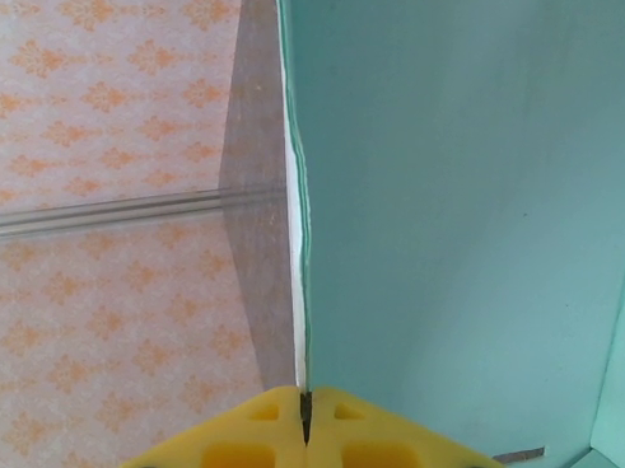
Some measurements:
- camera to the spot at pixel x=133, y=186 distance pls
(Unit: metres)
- 0.842 m.
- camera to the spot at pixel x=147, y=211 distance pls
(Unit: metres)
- 0.882 m.
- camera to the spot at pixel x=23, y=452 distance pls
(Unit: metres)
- 0.703 m.
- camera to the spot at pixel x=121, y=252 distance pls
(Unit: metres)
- 0.861 m.
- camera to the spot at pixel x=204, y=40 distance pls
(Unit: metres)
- 0.587 m.
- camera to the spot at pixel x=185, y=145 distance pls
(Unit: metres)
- 0.770 m.
